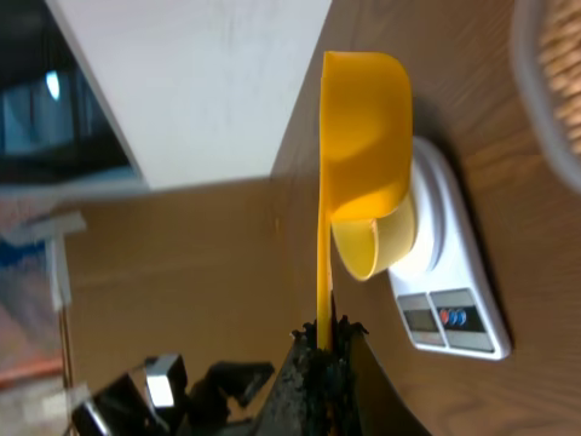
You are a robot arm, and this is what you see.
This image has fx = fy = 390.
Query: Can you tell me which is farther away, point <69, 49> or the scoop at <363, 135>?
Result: point <69, 49>
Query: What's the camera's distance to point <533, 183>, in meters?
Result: 0.264 metres
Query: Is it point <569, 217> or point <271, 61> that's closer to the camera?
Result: point <569, 217>
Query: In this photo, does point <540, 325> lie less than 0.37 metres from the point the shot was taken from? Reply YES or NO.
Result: YES
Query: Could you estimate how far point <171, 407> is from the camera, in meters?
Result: 0.448 metres
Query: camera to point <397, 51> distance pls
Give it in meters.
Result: 0.407 metres
